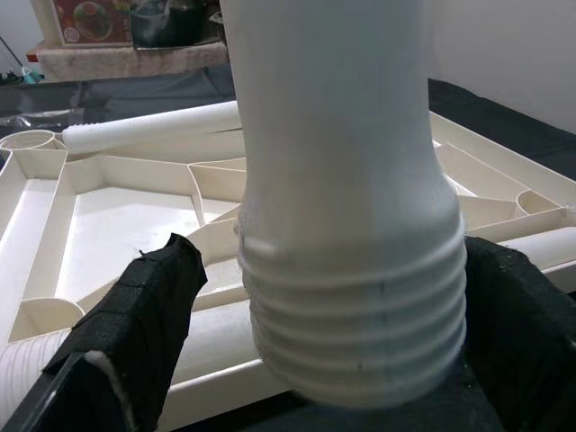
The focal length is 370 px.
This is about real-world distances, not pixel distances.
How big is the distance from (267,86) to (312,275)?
34 millimetres

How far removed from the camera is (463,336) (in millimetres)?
74

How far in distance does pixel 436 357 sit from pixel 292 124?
0.05 m

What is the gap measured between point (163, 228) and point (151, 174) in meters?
0.07

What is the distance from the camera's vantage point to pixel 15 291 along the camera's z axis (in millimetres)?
218

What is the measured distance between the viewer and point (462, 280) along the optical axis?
76mm

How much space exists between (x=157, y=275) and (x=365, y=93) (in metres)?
0.05

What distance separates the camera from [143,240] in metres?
0.28

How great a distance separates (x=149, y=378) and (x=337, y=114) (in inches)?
2.34

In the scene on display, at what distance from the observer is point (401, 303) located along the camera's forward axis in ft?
0.22

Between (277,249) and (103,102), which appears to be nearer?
(277,249)

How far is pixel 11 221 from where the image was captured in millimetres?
285

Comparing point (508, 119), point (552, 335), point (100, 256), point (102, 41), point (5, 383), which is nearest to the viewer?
point (552, 335)

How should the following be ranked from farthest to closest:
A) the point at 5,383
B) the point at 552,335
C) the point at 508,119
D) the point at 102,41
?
the point at 102,41 > the point at 508,119 > the point at 5,383 > the point at 552,335

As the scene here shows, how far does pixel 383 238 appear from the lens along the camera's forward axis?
6.3cm

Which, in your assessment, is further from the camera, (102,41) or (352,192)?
(102,41)

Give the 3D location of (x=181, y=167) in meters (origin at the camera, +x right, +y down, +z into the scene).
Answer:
(-0.100, -0.042, 0.329)

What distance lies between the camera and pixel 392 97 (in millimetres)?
62

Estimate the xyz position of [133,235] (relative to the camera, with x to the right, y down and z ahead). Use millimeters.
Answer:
(-124, 16, 286)

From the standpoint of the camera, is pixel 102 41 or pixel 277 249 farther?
pixel 102 41

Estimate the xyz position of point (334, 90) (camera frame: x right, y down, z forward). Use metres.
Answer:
(0.007, -0.020, 0.060)

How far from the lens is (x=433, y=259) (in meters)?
0.07

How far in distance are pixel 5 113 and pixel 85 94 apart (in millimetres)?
124
